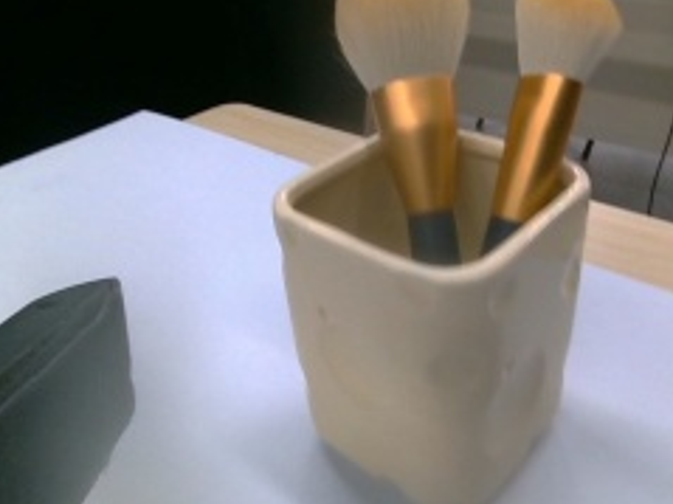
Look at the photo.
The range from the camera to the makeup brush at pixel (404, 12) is 200 millimetres.
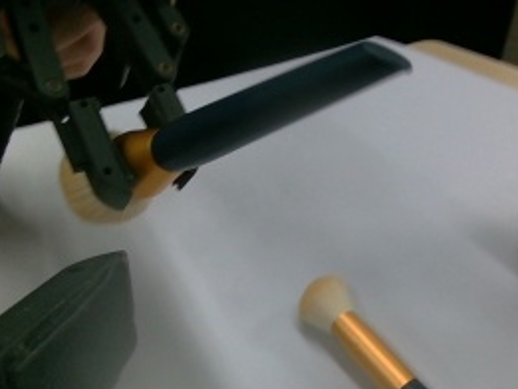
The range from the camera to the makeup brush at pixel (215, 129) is 124 millimetres.
